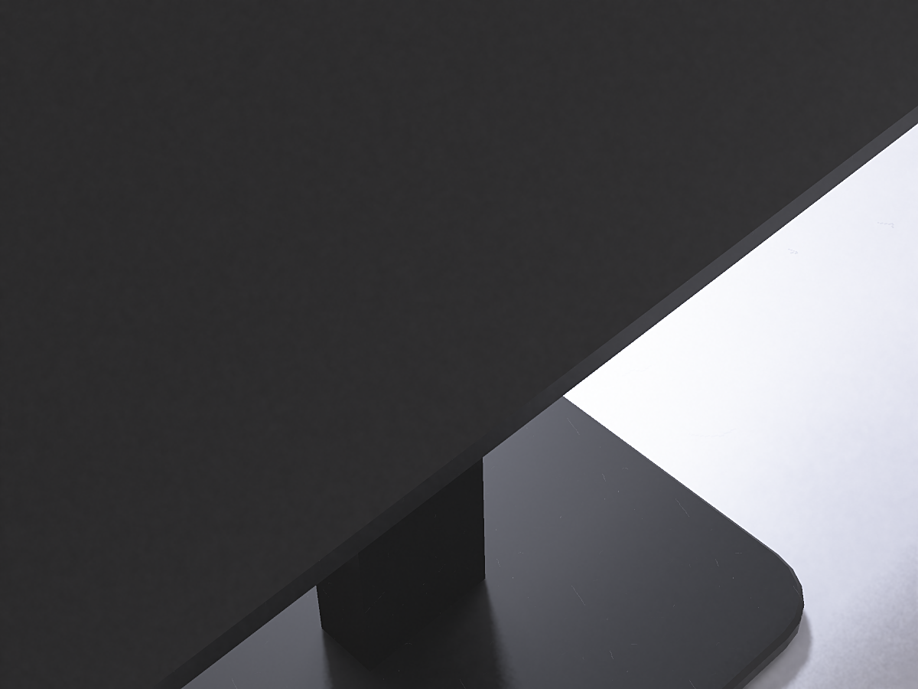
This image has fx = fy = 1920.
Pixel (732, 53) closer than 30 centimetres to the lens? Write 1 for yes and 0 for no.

0

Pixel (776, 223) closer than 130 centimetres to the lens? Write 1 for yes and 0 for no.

1

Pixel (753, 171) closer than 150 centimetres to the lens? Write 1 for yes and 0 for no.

1

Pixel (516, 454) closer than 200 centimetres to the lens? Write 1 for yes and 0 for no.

1

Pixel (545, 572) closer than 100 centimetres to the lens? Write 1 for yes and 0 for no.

1

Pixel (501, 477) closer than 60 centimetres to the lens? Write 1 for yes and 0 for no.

0

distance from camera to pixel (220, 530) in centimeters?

Approx. 52.4 centimetres.

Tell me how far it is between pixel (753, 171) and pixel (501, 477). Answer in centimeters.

Approx. 15.3 centimetres.

